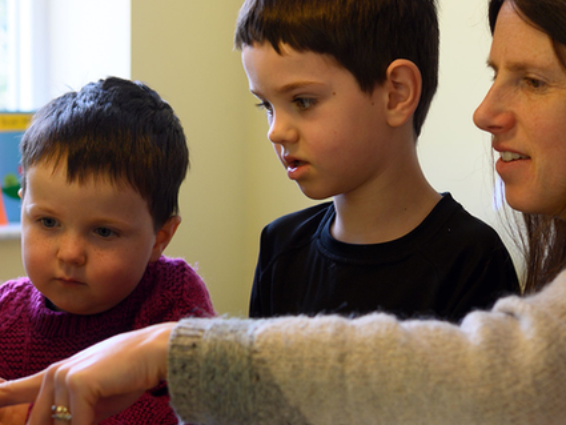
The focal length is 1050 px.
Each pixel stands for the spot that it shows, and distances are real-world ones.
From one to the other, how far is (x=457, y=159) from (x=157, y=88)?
2.48ft

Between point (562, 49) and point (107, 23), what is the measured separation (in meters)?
1.85

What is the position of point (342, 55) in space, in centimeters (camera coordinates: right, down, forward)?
(7, -18, 124)

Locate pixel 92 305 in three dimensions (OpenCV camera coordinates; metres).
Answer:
(-0.24, 0.12, 1.31)

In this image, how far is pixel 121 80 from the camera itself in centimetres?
146

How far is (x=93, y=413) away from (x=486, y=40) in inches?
76.9

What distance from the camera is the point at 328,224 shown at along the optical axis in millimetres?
1381

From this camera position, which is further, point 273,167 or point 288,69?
point 273,167

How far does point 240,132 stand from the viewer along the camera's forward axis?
9.47 feet

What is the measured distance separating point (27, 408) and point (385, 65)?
571 mm

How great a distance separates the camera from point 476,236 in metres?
1.24

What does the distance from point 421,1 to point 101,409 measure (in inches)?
30.5

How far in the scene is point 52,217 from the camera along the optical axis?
1.28 metres

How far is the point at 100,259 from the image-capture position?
1270 mm

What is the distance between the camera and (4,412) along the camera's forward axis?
1087 mm

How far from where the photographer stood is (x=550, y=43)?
909mm

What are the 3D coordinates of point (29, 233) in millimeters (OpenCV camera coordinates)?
(-307, 27, 1292)

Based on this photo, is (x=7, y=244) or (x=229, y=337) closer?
(x=229, y=337)

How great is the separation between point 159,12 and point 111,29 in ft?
0.41

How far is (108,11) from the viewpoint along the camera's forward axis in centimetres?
259

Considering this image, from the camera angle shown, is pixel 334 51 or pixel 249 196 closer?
pixel 334 51

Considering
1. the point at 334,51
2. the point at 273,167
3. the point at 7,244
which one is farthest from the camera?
the point at 273,167

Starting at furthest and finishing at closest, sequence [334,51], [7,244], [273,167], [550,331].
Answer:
[273,167] → [7,244] → [334,51] → [550,331]
